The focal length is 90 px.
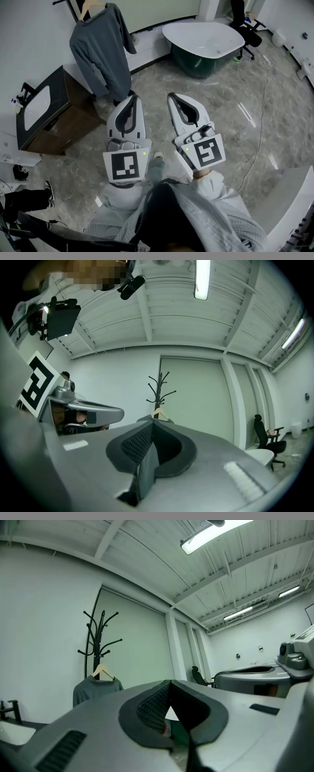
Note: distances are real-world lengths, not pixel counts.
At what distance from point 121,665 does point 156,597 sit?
1612mm

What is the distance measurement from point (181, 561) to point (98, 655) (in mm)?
1871

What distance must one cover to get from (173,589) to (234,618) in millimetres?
3361

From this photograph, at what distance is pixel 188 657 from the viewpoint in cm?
240.3

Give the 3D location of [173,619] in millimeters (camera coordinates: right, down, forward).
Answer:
(421, -698, 2203)

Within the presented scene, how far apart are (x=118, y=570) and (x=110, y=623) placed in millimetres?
858

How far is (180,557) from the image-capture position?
1.096 m

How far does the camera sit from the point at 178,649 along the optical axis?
78.00 inches

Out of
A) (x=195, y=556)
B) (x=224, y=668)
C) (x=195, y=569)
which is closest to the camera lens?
(x=195, y=556)

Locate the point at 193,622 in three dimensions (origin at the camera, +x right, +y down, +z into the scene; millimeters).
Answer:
(1381, -880, 3104)

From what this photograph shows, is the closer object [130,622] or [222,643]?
[130,622]

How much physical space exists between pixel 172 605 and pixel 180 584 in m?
0.646

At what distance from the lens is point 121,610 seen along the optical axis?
56.70 inches

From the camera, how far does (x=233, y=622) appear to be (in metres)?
3.148

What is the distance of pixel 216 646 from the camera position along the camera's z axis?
152.09 inches

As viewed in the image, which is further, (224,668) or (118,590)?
(224,668)

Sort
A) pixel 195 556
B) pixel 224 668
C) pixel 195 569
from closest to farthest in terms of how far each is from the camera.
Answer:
1. pixel 195 556
2. pixel 195 569
3. pixel 224 668

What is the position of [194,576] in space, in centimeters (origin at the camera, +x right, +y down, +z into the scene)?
(76.0, -146.8, 146.1)

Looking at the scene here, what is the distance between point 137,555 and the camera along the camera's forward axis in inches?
41.17

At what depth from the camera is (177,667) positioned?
6.041ft

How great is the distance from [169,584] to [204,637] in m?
2.685

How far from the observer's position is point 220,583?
156.0cm
